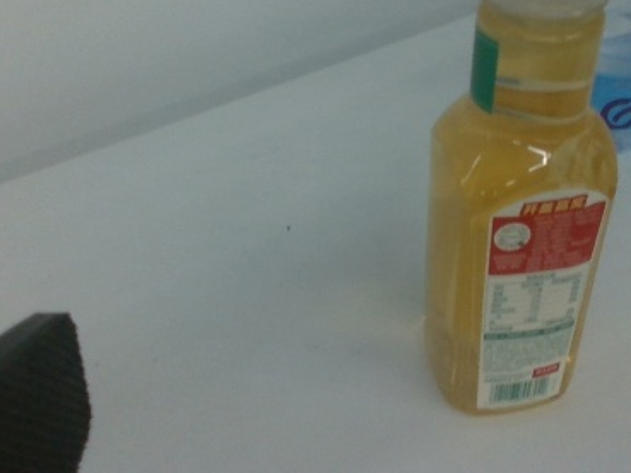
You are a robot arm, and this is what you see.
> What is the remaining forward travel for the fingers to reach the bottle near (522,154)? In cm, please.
14 centimetres
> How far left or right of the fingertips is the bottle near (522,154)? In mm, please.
52 millimetres to the right
